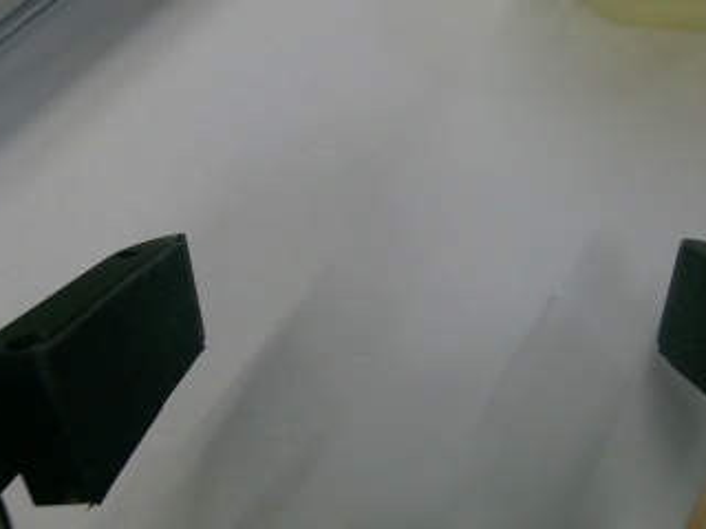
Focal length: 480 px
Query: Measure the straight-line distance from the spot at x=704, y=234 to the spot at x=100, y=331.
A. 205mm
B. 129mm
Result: B. 129mm
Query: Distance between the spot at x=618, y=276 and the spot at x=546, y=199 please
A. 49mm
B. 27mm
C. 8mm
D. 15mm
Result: B. 27mm
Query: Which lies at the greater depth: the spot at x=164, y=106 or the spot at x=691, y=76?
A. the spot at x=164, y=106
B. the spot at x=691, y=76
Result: A. the spot at x=164, y=106
